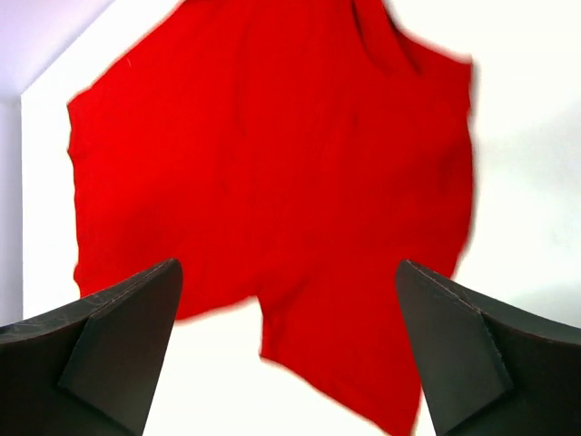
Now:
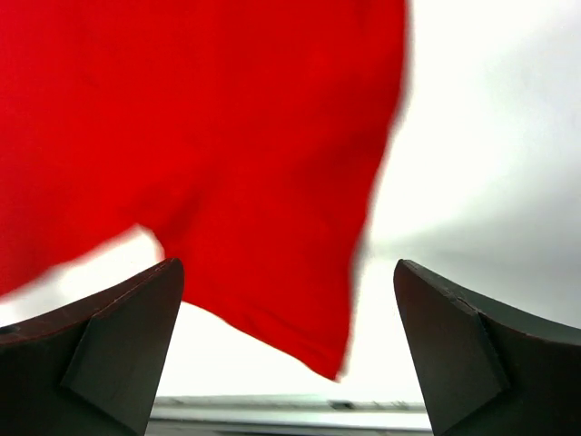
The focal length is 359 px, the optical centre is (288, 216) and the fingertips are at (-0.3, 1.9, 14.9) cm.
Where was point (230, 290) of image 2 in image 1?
[320, 360]
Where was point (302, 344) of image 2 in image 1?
[378, 411]
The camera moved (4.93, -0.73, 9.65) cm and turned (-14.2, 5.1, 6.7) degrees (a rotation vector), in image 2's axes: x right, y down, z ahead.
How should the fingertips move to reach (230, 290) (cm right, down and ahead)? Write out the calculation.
Match in image 1: (320, 360)
Lens distortion: small
With the camera's turn undone = (320, 360) rotated by (14.2, -5.1, -6.7) degrees = (297, 261)
Shift in x = 297 - 230 = 67 px
Pixels from centre = 297 - 288 = 9 px
Depth = (focal length * move right - pixels from centre * move ahead) / shift = (359 * 4.93 - 9 * 9.65) / 67 = (1769.87 - 86.85) / 67 = 1683.02 / 67 = 25.1 cm
Right of the camera = (x - centre x) * depth / focal length = (230 - 288) * 25.1 / 359 = -4.1 cm
Down from the camera = (y - centre y) * depth / focal length = (290 - 216) * 25.1 / 359 = 5.2 cm
From the fingertips = (right, down, depth) - fingertips = (-4.1, 5.2, 25.1) - (-0.3, 1.9, 14.9) = (-3.8, 3.3, 10.2) cm
Between the fingers? no
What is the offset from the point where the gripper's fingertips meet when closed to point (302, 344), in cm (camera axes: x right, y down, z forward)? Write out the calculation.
Match in image 1: (378, 411)
Lens distortion: small
With the camera's turn undone = (378, 411) rotated by (14.2, -5.1, -6.7) degrees = (353, 297)
Shift in x = 353 - 302 = 51 px
Pixels from centre = 353 - 288 = 65 px
Depth = (focal length * move right - pixels from centre * move ahead) / shift = (359 * 4.93 - 65 * 9.65) / 51 = (1769.87 - 627.25) / 51 = 1142.62 / 51 = 22.4 cm
Right of the camera = (x - centre x) * depth / focal length = (302 - 288) * 22.4 / 359 = 0.9 cm
Down from the camera = (y - centre y) * depth / focal length = (344 - 216) * 22.4 / 359 = 8.0 cm
From the fingertips = (right, down, depth) - fingertips = (0.9, 8.0, 22.4) - (-0.3, 1.9, 14.9) = (1.2, 6.1, 7.5) cm
Between the fingers? no
